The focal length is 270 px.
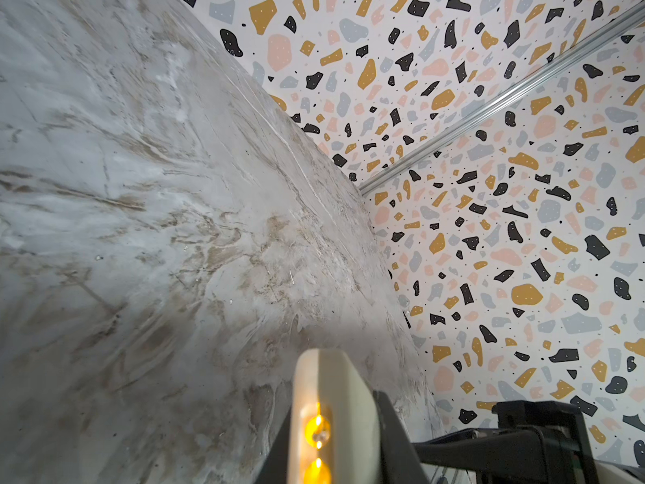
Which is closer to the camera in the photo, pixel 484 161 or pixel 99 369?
pixel 99 369

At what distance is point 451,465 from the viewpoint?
0.136 meters

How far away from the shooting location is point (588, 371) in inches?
22.60

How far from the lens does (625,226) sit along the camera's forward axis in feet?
1.994

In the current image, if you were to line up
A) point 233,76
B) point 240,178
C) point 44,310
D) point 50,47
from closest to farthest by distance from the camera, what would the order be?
point 44,310
point 50,47
point 240,178
point 233,76

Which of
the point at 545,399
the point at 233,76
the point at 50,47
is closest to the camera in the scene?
the point at 50,47

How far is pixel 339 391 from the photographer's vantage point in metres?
0.063

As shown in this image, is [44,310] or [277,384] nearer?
[44,310]

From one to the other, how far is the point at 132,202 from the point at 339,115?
600 mm

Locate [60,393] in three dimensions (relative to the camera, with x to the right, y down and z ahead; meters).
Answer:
(-0.132, 0.072, 0.142)

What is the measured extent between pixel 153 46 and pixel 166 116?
9.8cm

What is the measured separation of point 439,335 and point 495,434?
66.7 cm

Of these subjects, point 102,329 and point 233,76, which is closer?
point 102,329

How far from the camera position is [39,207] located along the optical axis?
172 mm

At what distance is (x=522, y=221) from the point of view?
71.5cm

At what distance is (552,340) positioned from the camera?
0.620m

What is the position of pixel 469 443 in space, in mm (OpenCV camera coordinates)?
(79, 101, 138)

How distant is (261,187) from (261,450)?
29.0 cm

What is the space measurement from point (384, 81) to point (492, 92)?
351 mm

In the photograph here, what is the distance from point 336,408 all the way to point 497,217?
849mm

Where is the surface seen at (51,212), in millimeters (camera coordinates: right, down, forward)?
(-163, -16, 176)

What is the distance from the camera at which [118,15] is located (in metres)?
0.304

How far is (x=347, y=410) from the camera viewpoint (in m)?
0.061
